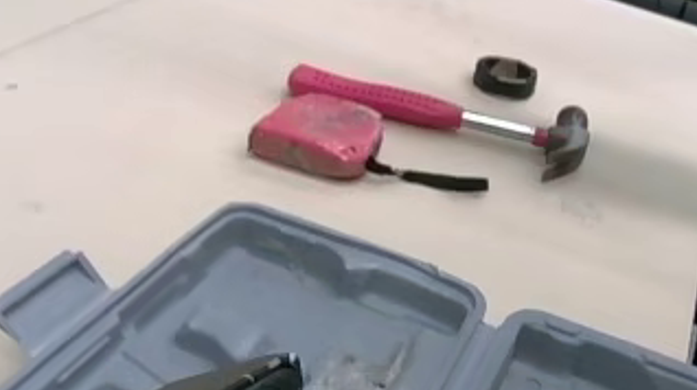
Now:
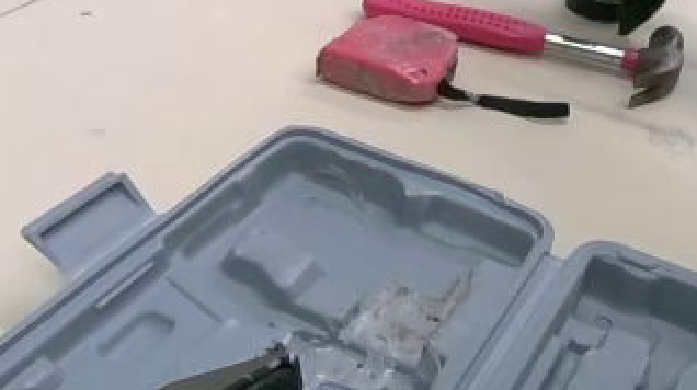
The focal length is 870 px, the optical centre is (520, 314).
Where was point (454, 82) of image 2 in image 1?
[380, 158]
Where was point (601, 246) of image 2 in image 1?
[529, 314]
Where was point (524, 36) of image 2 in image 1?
[443, 114]
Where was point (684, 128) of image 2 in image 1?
[593, 202]
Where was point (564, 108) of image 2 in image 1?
[483, 183]
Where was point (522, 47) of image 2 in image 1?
[441, 124]
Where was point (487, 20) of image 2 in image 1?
[407, 99]
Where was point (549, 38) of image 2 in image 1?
[465, 116]
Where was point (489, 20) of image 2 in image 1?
[409, 99]
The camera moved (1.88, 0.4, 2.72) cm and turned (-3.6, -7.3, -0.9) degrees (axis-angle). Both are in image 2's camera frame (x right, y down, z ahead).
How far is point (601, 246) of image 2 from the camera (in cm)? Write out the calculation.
In image 1: (529, 314)
Lens distortion: small
With the camera's turn undone = (529, 314) rotated by (3.6, 7.3, 0.9) degrees = (641, 260)
Parallax in x = 641 − 601 = 40 px
Pixels from centre = 641 − 520 = 121 px
Depth = (focal length × move right − pixels from centre × move ahead) ÷ parallax = (870 × 1.88 − 121 × 2.72) ÷ 40 = (1635.6 − 329.12) ÷ 40 = 1306.48 ÷ 40 = 32.7 cm
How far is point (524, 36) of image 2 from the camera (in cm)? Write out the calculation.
In image 1: (443, 114)
Lens distortion: small
With the camera's turn undone = (443, 114) rotated by (3.6, 7.3, 0.9) degrees = (557, 56)
Parallax in x = 557 − 524 = 33 px
Pixels from centre = 557 − 520 = 37 px
Depth = (focal length × move right − pixels from centre × move ahead) ÷ parallax = (870 × 1.88 − 37 × 2.72) ÷ 33 = (1635.6 − 100.64) ÷ 33 = 1534.96 ÷ 33 = 46.5 cm
